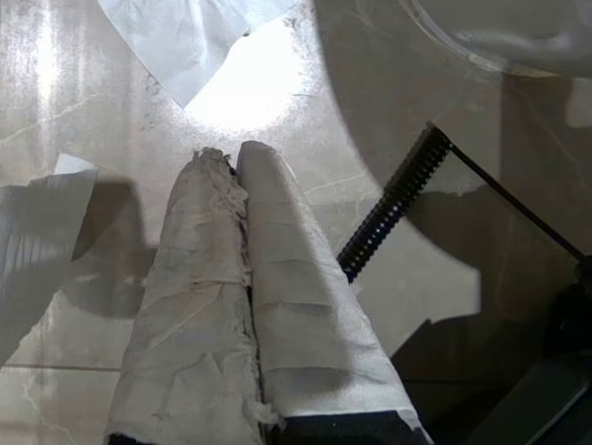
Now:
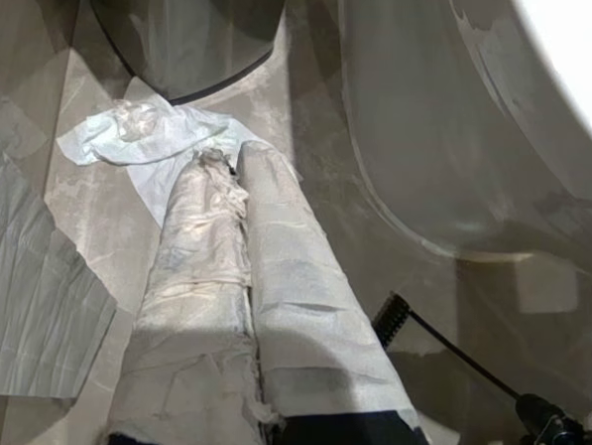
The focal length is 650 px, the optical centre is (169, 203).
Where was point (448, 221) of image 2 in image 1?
[511, 37]
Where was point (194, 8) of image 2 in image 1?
out of view
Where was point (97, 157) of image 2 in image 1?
out of view
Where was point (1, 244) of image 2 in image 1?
out of view
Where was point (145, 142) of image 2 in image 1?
out of view
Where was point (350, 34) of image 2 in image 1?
out of view
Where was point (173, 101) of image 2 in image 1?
out of view
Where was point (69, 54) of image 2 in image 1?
out of view
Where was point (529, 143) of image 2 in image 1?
out of view
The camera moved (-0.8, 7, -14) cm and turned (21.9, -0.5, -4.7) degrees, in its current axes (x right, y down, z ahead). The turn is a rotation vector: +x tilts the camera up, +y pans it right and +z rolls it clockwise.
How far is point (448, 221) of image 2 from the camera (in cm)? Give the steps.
Same point in image 1: (511, 37)
Lens distortion: small
With the camera's turn undone = (511, 37) rotated by (-21.9, 0.5, 4.7) degrees = (515, 318)
Disparity in y = 318 - 221 = 97 px
Pixels from centre = 318 - 203 = 115 px
Depth = (focal length * move down - pixels from centre * move ahead) / disparity = (650 * 7 - 115 * (-14)) / 97 = (4550 - (-1610)) / 97 = 6160 / 97 = 63.5 cm
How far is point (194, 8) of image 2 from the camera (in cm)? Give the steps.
Same point in image 1: out of view, so can't triangulate
Depth by eye: about 57.6 cm
